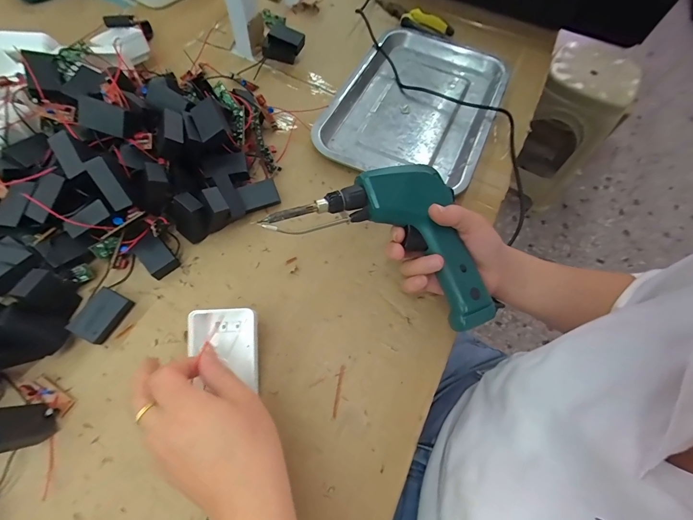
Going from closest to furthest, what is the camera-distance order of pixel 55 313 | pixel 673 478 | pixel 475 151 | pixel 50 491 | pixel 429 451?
pixel 673 478
pixel 50 491
pixel 55 313
pixel 429 451
pixel 475 151

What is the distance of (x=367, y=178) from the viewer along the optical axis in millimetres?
292

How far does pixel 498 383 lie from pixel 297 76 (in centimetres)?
49.2

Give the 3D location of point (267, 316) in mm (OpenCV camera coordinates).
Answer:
(-81, 58, 326)

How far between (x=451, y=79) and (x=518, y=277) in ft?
1.139

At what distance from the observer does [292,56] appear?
49.1cm

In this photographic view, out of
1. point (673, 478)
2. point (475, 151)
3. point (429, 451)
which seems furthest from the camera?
point (475, 151)

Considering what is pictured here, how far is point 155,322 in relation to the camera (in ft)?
1.054

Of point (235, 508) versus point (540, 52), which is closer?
point (235, 508)

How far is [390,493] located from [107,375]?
0.276 metres

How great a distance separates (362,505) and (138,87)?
0.518m

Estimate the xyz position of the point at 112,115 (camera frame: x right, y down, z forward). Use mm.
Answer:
(-243, -149, 330)

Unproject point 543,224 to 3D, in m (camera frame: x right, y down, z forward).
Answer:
(0.897, -0.162, 1.448)

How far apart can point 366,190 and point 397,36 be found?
0.383m

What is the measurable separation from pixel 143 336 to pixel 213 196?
15.5 cm

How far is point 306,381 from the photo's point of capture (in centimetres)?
30.3

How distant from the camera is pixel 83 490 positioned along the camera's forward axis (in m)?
0.259

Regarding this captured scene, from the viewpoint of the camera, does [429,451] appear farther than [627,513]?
Yes

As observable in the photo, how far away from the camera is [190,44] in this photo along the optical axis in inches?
20.10

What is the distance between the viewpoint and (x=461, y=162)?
1.357 feet

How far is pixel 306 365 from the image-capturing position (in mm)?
309

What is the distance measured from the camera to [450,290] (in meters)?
0.300

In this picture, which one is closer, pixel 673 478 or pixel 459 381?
pixel 673 478
